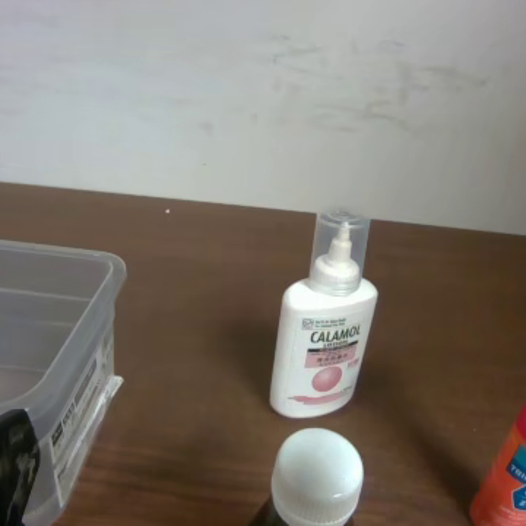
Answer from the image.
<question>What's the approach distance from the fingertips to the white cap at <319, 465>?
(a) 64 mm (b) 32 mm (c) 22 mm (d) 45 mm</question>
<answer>(d)</answer>
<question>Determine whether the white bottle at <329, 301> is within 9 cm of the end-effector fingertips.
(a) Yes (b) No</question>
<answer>(b)</answer>
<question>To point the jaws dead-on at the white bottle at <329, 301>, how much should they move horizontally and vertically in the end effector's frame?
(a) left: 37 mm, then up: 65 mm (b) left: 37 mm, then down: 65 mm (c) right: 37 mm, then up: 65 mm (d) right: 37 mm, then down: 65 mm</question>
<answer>(d)</answer>
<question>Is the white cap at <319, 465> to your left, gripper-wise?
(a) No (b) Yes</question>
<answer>(a)</answer>
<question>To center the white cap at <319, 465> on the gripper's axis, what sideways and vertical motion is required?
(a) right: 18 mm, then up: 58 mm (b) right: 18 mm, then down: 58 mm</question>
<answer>(b)</answer>
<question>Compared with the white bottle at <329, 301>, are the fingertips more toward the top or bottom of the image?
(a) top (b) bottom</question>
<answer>(b)</answer>
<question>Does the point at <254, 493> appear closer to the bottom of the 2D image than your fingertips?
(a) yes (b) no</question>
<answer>(a)</answer>
